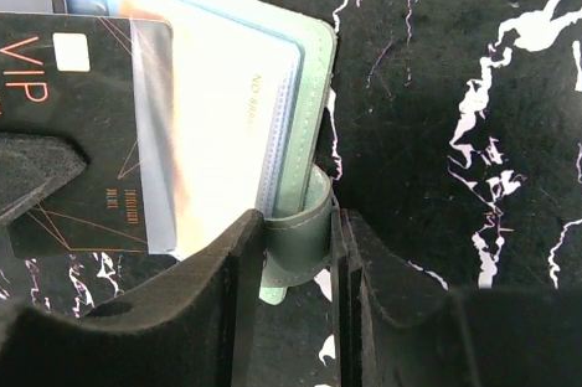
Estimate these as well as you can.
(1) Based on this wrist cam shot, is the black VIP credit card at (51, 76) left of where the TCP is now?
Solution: Yep.
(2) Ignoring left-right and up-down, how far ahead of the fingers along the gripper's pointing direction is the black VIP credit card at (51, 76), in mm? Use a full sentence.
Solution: Looking down the gripper's axis, the fingertips are behind the black VIP credit card at (51, 76) by 27 millimeters.
